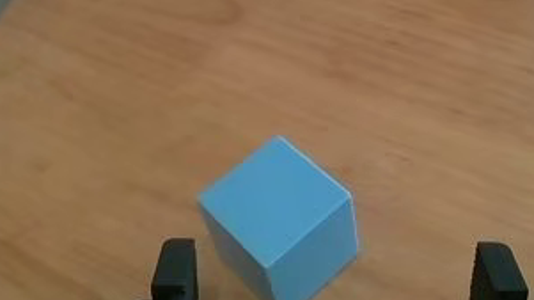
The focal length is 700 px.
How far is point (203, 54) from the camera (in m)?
0.266
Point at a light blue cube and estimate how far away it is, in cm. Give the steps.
Location: (277, 215)
Endpoints: (234, 168), (333, 278)
Size in the image = √((333 - 234)² + (278 - 168)²) = 148 px
Real size ≈ 4.1 cm
Distance = focal length × real size / size in the image = 700 × 4.1 / 148 = 19.4 cm
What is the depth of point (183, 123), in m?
0.243
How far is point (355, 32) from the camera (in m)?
0.263
